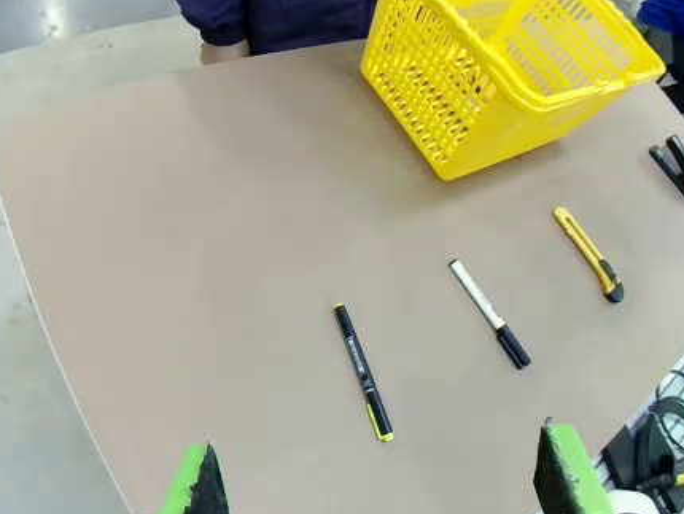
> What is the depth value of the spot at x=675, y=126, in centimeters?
99.7 centimetres
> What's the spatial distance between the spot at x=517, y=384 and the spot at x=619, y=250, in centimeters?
29.7 centimetres
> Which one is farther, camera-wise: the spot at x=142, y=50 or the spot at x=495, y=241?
The spot at x=142, y=50
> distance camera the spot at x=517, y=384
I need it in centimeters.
57.4 centimetres
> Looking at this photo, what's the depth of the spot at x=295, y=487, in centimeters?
44.8 centimetres
